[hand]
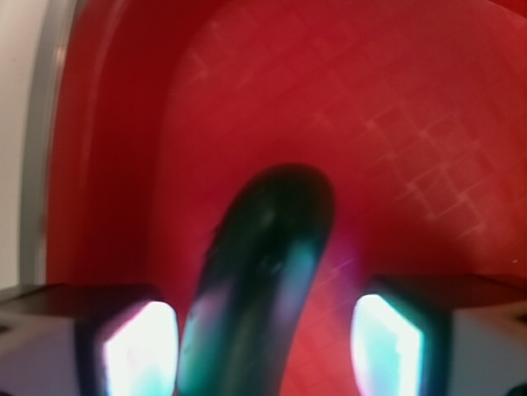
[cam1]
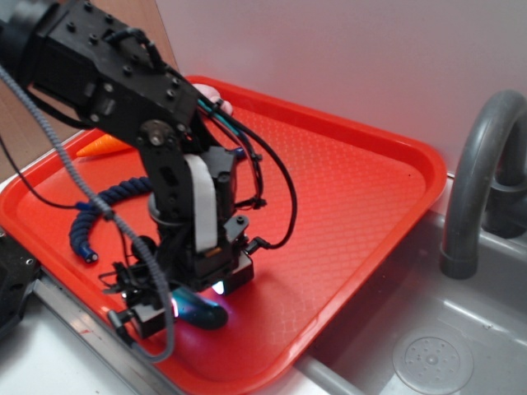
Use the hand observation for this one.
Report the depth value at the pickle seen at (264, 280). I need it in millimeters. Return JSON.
{"estimate_mm": 59}

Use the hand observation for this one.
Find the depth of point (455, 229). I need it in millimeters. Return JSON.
{"estimate_mm": 69}

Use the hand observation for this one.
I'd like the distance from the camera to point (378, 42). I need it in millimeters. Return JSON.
{"estimate_mm": 66}

